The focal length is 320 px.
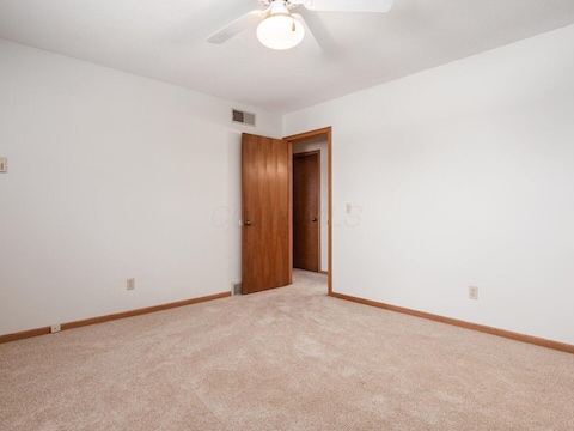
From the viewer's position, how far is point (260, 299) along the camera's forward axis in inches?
151

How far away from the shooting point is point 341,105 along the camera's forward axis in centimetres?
394

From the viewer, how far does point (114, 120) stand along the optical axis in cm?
316

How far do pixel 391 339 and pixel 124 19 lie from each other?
3.22 meters

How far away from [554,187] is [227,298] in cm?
340

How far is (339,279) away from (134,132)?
2880 mm

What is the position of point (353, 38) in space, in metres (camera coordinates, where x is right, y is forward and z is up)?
(0.54, 2.56, 1.43)

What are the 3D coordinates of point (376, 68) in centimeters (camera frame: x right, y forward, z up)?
(88, 315, 145)

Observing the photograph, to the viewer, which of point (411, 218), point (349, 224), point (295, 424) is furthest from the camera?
point (349, 224)

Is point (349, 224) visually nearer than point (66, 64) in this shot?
No

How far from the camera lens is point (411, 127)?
130 inches

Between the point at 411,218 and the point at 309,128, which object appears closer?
the point at 411,218

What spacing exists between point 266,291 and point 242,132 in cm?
215

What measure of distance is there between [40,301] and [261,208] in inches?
98.1

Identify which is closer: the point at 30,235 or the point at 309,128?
the point at 30,235

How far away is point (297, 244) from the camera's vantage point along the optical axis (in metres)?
5.99

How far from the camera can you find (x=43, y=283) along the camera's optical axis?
276cm

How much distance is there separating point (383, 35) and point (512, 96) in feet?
4.00

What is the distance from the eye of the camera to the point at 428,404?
1.75 metres

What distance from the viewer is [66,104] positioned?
9.46 feet

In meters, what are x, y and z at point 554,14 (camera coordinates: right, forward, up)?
(1.91, 2.27, 1.43)

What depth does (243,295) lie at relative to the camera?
4.08 m

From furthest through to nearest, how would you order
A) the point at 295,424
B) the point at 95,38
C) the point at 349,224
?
the point at 349,224 > the point at 95,38 > the point at 295,424
